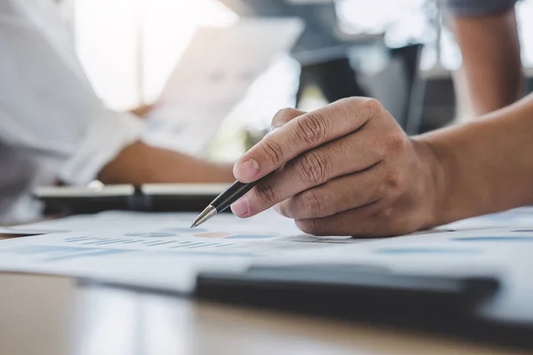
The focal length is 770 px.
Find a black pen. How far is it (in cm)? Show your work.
Pixel: (224, 201)
Opposite edges: (191, 225), (264, 177)
Size in the image = √((264 - 191)² + (225 - 177)²) = 87 px
Real size ≈ 5.5 cm
Depth = focal length · real size / size in the image = 770 · 5.5 / 87 = 48.7 cm
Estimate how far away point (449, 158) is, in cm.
56.4
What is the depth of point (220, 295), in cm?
37.0
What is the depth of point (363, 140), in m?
0.502
